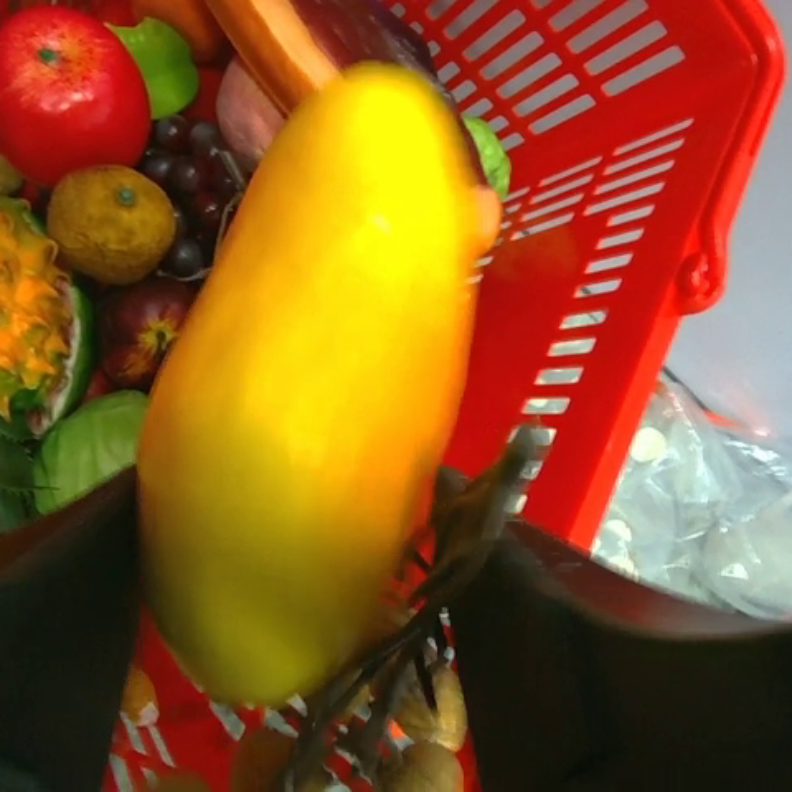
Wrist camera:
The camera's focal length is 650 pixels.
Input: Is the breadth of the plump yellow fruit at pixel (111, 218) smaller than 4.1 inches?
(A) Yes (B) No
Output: A
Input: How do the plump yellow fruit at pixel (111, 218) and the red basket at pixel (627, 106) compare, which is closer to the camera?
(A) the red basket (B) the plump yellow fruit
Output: B
